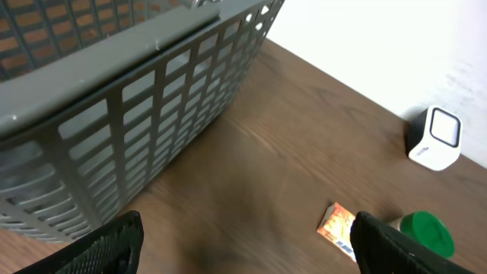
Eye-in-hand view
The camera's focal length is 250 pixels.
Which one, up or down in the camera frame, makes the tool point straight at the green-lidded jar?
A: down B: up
A

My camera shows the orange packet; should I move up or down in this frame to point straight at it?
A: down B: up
A

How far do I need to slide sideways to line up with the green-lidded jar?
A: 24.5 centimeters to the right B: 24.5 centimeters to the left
A

